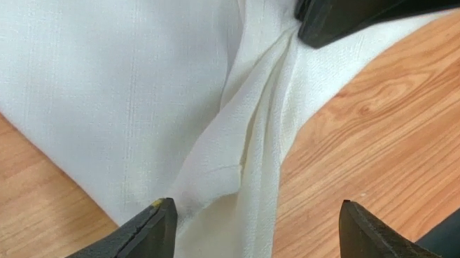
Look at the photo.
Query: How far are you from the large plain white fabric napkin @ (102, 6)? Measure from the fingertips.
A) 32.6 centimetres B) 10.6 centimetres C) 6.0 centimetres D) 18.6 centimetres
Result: B
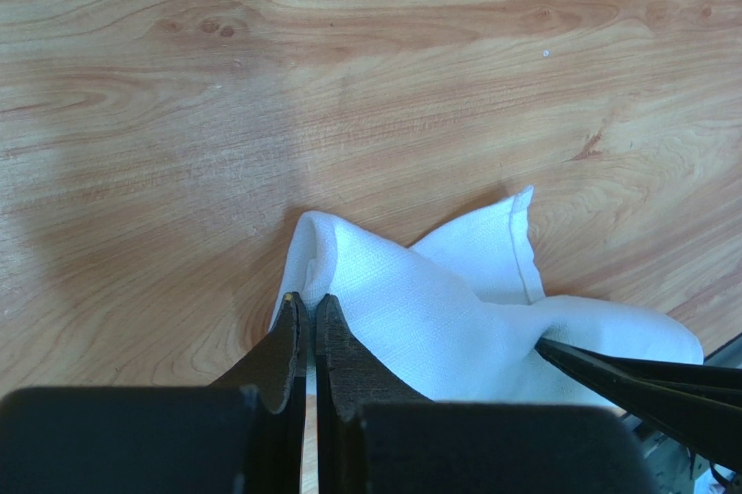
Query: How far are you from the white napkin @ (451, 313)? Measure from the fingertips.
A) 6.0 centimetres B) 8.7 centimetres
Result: A
